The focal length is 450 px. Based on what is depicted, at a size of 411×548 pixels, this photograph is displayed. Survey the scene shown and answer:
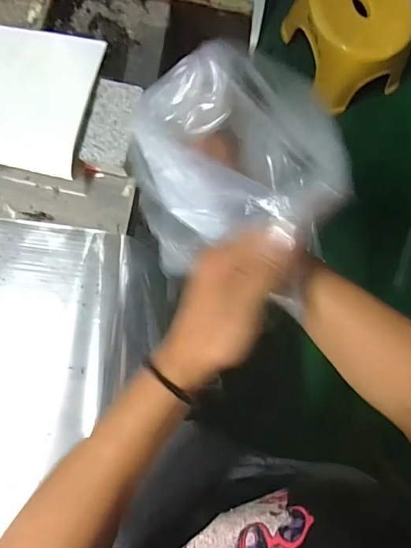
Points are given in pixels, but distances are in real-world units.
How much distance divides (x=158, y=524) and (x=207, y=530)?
20.9cm

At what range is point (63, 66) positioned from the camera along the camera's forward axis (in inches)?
20.71

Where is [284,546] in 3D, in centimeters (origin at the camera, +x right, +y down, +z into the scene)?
(4.4, 15.1, 24.6)

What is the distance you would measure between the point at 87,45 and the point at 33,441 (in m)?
0.45

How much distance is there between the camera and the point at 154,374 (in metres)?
0.32

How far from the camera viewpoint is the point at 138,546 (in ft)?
1.51

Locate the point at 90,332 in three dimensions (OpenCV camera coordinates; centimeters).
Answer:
(-12.9, 6.7, 51.1)

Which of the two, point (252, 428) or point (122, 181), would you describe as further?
point (252, 428)

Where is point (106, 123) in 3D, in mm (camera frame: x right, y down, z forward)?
(-110, -167, 513)

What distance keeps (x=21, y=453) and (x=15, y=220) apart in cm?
26.4

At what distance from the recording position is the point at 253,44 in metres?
1.21

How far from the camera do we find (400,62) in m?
1.13

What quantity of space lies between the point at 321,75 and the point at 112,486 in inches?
42.18

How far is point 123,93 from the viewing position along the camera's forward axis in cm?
52.1

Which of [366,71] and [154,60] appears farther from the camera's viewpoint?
[366,71]

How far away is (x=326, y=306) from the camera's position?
14.98 inches

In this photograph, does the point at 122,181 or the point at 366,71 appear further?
the point at 366,71

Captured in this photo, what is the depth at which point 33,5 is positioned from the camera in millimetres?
559

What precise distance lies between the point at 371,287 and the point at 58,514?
101.3 centimetres

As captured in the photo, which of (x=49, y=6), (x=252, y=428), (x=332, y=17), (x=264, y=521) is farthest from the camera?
(x=332, y=17)

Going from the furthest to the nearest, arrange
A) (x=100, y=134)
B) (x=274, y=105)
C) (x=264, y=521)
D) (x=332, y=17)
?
1. (x=332, y=17)
2. (x=100, y=134)
3. (x=274, y=105)
4. (x=264, y=521)

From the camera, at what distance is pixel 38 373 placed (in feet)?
1.67
